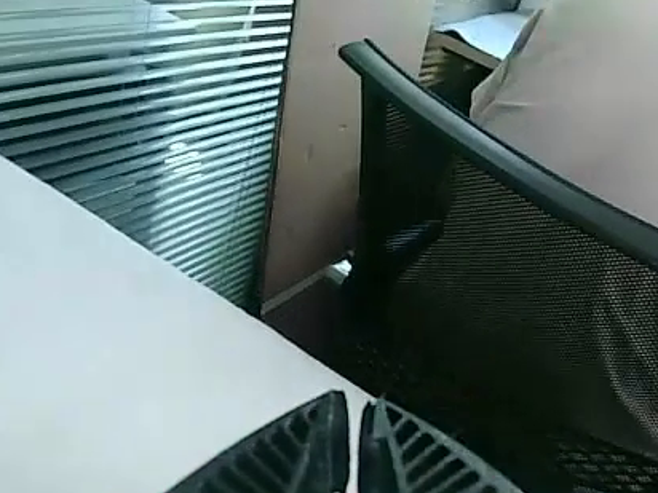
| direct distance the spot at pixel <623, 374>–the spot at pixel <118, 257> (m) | 0.420 |
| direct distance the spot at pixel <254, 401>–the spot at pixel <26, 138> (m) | 0.547 |
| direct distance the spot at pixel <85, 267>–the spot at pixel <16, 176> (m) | 0.127 |
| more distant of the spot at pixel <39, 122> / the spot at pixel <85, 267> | spot at pixel <39, 122> |
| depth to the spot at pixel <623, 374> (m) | 0.584 |
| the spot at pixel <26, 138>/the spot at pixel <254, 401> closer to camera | spot at pixel <254, 401> |
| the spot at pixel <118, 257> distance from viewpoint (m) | 0.569 |
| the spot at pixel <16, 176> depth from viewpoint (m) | 0.621 |
